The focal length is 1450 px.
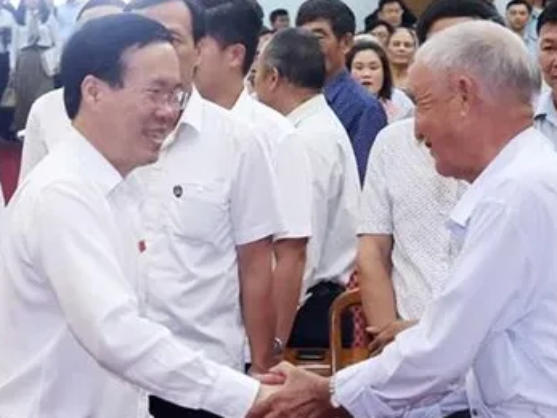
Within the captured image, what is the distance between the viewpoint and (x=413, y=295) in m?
3.69

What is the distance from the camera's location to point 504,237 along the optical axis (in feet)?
7.84

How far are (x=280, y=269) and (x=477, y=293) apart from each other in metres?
1.43

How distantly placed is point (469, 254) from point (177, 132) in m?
1.20

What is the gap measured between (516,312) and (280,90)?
2930 mm

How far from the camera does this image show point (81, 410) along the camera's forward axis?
2.46 m

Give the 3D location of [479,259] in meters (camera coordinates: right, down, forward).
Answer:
(0.33, 0.08, 2.41)

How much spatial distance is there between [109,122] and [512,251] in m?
0.75

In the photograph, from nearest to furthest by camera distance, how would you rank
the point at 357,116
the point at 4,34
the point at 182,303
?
the point at 182,303 < the point at 357,116 < the point at 4,34

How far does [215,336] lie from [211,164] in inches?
16.1

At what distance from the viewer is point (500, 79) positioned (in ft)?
8.35

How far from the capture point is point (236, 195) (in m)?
3.49

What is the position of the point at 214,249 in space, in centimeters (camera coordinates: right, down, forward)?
(-15, 10, 346)

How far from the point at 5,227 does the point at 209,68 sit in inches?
64.8

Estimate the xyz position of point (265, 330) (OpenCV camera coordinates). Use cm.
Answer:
(-3, 30, 354)

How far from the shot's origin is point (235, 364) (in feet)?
11.6

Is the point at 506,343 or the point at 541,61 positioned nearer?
the point at 506,343

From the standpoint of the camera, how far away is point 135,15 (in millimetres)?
2664

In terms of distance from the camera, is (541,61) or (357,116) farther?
(357,116)

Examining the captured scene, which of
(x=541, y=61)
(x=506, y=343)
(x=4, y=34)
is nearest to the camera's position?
(x=506, y=343)

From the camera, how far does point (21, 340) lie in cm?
245

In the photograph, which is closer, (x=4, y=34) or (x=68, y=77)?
(x=68, y=77)

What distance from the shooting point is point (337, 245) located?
495 cm
